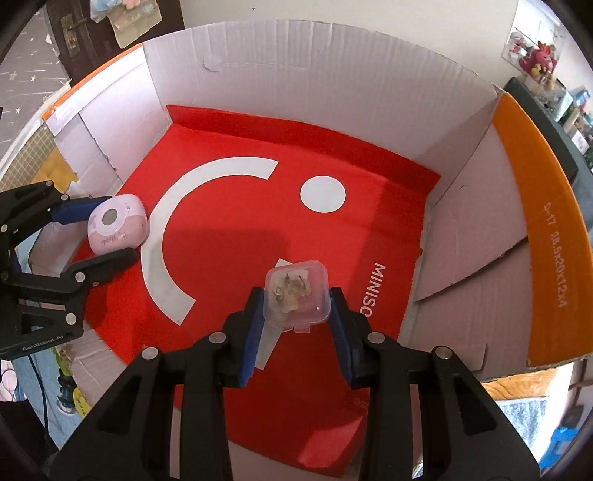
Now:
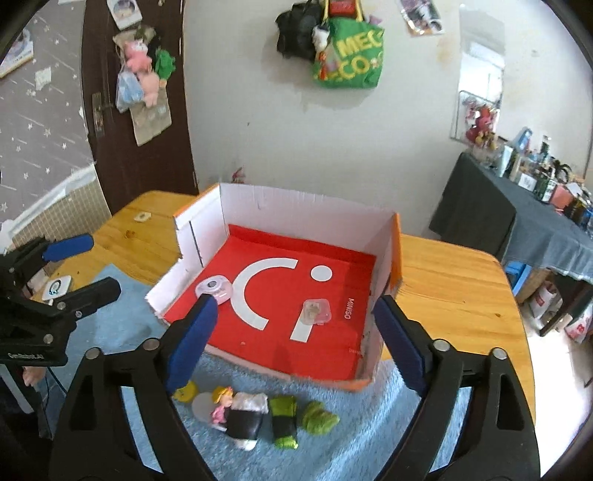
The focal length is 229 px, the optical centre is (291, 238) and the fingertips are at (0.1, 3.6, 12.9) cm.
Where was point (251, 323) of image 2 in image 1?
[163, 305]
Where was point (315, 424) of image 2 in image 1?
out of view
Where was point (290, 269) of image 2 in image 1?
[259, 181]
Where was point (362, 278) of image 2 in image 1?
[407, 218]
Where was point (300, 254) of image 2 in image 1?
[284, 150]
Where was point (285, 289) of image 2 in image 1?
[242, 226]
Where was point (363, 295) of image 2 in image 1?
[406, 260]
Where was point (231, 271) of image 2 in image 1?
[155, 188]
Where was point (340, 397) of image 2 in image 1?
out of view
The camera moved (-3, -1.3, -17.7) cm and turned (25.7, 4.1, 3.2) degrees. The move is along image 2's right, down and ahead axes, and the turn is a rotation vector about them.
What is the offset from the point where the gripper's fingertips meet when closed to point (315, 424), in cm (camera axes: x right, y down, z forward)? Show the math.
Match in image 1: out of view, so can't triangulate
Depth by eye ≈ 15.2 cm
Right of the camera ≈ 2.1 cm
Down from the camera ≈ 16.4 cm
Offset = (right, down, depth) - fingertips = (2.1, 16.4, 15.2) - (0.1, 3.6, 12.9) = (2.0, 12.8, 2.3) cm
Between the fingers? no
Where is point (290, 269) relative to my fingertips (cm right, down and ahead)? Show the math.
Match in image 1: (259, 181)
Lens distortion: small
With the camera's turn undone = (259, 181) rotated by (-25.7, -4.1, -3.2) degrees = (242, 288)
Parallax in x = 242 - 290 = -48 px
Pixels from centre = 242 - 291 = -49 px
Depth = (focal length × move right - pixels from centre × move ahead) / parallax = (229 × (-3) - (-49) × (-17.7)) / (-48) = (-687 - 867.3) / (-48) = -1554.3 / (-48) = 32.4 cm
Right of the camera ≈ -0.3 cm
Down from the camera ≈ 4.4 cm
Offset = (right, down, depth) - fingertips = (-0.3, 4.4, 32.4) - (0.1, 3.6, 12.9) = (-0.4, 0.8, 19.5) cm
Between the fingers? no
